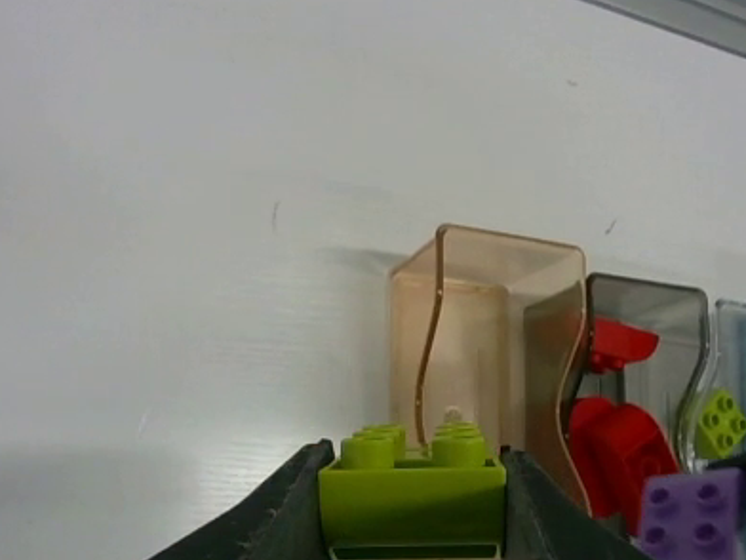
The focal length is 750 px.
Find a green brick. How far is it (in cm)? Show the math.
Position in the image: (724, 425)
Opposite edges: (706, 458), (734, 402)
Size in pixels = √((734 - 706)² + (458 - 402)²) = 63 px
Physical size ≈ 3.8 cm
Depth = focal length · physical size / size in pixels = 750 · 3.8 / 63 = 45.2 cm
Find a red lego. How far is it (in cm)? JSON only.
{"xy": [619, 343], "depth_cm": 40.6}
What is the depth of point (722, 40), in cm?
53.5
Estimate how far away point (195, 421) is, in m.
0.332
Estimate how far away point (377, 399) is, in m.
0.374
